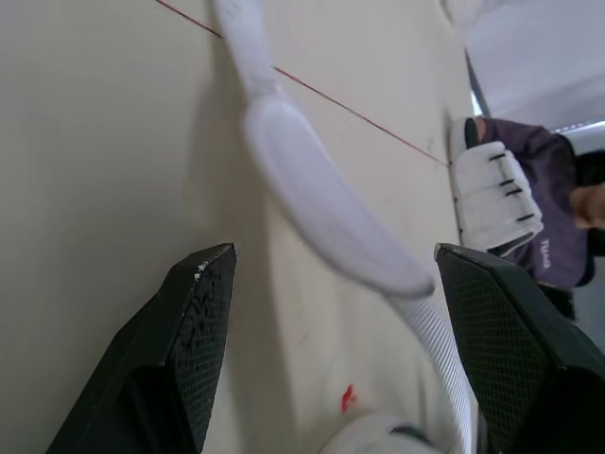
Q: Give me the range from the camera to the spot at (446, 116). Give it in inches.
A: approx. 17.5 inches
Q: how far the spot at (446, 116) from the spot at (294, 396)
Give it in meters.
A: approx. 0.408 meters
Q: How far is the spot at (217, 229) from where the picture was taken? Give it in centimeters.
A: approx. 11.3 centimeters
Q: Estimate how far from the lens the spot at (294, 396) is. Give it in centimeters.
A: approx. 12.9 centimeters
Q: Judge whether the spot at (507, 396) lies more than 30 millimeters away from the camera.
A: yes
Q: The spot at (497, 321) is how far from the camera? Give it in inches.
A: approx. 2.8 inches
